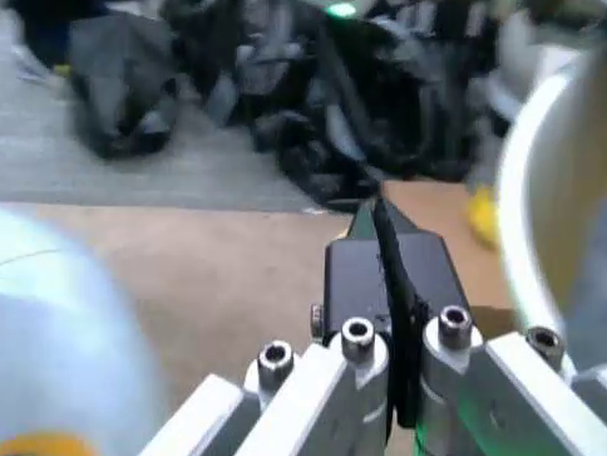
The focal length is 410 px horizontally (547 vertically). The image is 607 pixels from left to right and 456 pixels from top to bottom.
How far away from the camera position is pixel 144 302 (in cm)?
63.9

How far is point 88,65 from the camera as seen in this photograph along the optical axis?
885mm

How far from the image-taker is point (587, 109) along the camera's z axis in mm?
216

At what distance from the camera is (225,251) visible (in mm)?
721

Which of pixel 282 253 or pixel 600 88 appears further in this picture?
pixel 282 253

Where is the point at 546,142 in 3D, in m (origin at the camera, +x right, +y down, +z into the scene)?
(0.126, -0.033, 0.202)

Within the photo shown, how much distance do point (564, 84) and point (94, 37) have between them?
0.94 metres

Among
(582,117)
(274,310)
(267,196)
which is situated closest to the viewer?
(582,117)

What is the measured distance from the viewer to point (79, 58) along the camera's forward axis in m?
0.90

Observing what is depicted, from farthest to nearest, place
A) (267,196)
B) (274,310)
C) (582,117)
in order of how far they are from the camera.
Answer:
(267,196) > (274,310) > (582,117)

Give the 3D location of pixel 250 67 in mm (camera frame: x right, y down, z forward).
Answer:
(-116, -259, 880)

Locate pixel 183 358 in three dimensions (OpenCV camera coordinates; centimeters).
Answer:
(-16.6, 13.5, 57.4)

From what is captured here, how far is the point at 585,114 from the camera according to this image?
0.707 ft

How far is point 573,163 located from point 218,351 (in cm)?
48.4

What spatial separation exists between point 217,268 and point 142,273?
0.12 meters

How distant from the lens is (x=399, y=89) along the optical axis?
92.4 centimetres

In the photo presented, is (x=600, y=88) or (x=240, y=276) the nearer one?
(x=600, y=88)

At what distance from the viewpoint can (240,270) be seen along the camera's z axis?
0.69m

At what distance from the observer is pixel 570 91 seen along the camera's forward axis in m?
0.21

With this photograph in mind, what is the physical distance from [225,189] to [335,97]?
0.905ft

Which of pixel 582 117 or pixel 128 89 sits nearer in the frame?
pixel 582 117

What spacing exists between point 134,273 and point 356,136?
0.47 meters

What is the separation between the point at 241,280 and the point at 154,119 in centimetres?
36.9
